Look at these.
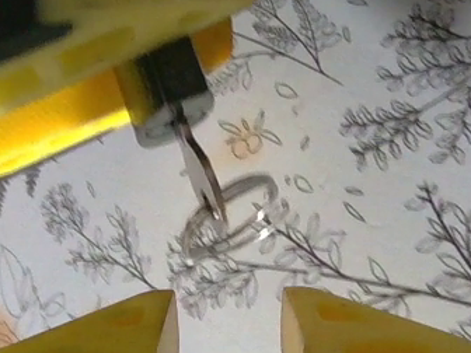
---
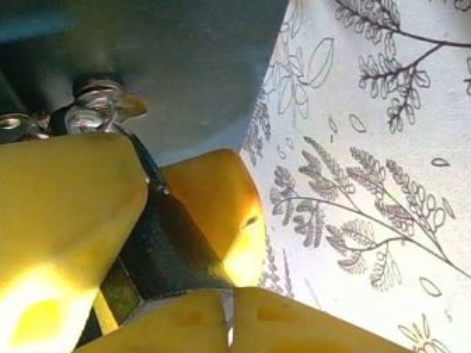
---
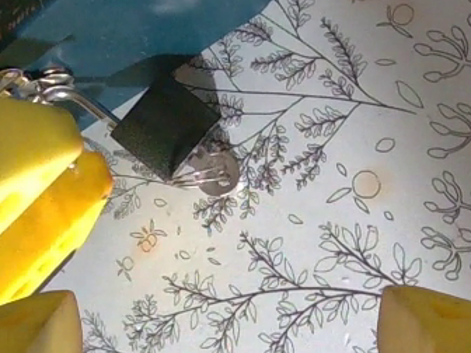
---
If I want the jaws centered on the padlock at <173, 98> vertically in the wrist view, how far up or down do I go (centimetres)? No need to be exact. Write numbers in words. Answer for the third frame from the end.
Four centimetres up
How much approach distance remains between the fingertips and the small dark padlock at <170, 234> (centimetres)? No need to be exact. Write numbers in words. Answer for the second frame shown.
One centimetre
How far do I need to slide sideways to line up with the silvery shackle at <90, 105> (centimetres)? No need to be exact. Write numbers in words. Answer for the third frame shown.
Five centimetres to the left
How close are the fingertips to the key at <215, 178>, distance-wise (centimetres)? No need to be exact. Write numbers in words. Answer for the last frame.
Eleven centimetres
